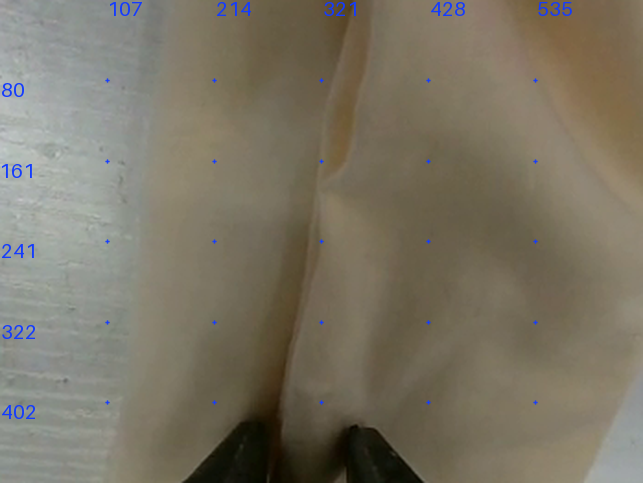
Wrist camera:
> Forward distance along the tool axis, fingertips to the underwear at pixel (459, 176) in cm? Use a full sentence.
In the pointing direction, the distance still to close between the jaws and the underwear at pixel (459, 176) is 3.0 cm.
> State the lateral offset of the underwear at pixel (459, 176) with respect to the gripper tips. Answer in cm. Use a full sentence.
The TCP must translate sideways to align with the underwear at pixel (459, 176), by 3.2 cm to the right.
